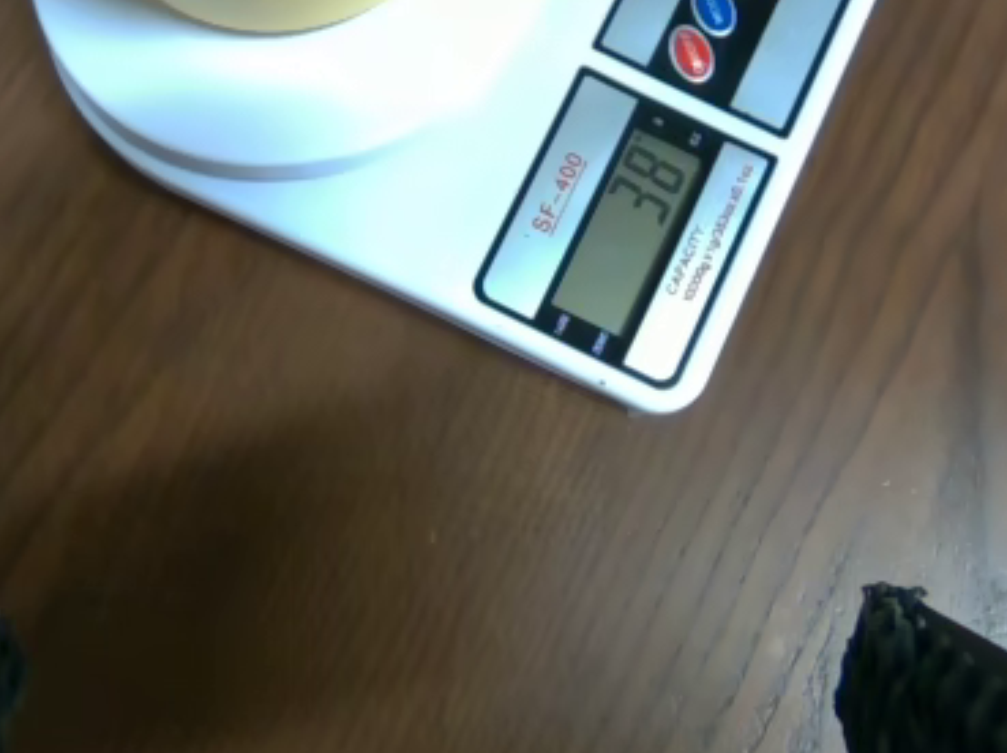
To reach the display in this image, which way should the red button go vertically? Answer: down
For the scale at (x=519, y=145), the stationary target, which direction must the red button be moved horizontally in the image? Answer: left
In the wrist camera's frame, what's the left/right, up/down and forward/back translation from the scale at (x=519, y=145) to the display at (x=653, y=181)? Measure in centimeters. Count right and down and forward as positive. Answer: 3.4, 0.9, -0.1
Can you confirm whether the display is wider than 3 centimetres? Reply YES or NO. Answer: NO.
